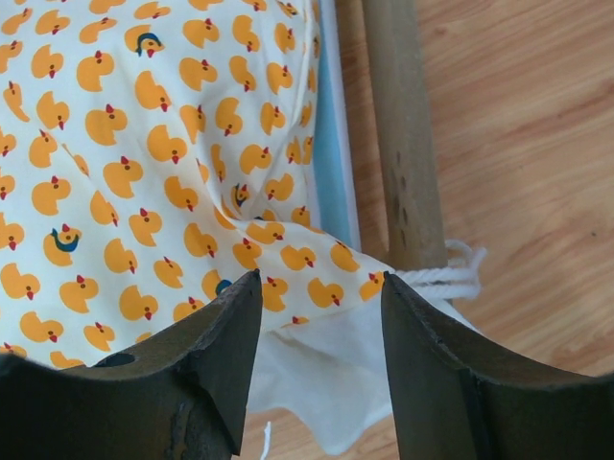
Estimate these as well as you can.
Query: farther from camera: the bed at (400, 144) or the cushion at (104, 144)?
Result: bed
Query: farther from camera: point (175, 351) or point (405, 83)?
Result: point (405, 83)
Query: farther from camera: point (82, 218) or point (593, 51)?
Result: point (593, 51)
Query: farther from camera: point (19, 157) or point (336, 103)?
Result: point (336, 103)
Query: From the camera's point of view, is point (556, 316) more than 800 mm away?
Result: No
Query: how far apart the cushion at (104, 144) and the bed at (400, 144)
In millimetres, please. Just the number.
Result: 141
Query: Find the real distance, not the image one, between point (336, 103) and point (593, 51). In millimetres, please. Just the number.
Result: 270
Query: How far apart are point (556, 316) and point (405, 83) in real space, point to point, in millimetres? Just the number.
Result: 248
